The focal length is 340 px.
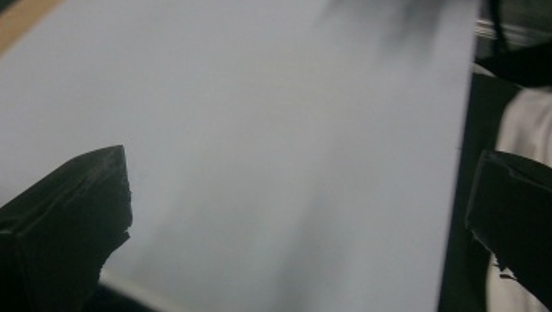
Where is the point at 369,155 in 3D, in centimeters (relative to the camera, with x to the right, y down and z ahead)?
(8.2, -0.1, 30.3)

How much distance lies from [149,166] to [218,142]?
2.60 inches

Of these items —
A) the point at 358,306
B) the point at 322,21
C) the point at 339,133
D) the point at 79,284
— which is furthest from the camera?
the point at 322,21

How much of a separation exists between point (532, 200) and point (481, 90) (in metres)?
0.355

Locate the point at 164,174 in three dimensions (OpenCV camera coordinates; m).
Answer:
(-0.099, 0.016, 0.302)

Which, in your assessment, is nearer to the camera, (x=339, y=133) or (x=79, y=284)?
(x=79, y=284)

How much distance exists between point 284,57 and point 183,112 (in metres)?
0.125

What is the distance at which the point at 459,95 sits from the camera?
0.332 m

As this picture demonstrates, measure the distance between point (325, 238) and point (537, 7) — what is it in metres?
1.493

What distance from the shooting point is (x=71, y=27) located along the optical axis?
1.371ft

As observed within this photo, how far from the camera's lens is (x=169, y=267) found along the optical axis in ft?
0.853

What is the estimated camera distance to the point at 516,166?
3.10 inches

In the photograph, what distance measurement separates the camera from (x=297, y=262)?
258 millimetres

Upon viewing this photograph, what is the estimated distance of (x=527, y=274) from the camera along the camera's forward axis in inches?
2.91

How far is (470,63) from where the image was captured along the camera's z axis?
0.352m

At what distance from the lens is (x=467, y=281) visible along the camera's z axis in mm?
277

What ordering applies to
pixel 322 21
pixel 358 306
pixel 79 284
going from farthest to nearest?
pixel 322 21
pixel 358 306
pixel 79 284

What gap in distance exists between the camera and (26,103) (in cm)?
35.5

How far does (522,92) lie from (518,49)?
7.0 centimetres

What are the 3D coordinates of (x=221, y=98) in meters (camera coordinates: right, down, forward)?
(-0.056, -0.059, 0.345)

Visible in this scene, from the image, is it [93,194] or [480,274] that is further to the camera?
[480,274]

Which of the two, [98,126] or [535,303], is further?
[98,126]

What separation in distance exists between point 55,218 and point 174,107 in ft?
0.964
